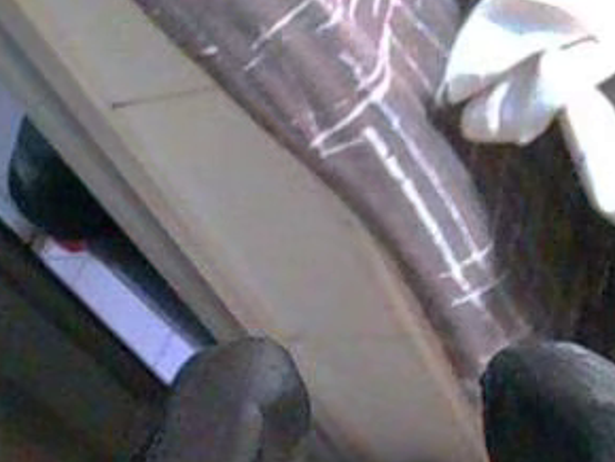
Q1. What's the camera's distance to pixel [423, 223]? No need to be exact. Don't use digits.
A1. Three hundred forty-eight millimetres.

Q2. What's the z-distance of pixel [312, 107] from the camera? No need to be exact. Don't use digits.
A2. Three hundred seventeen millimetres.

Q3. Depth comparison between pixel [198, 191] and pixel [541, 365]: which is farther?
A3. Pixel [198, 191].

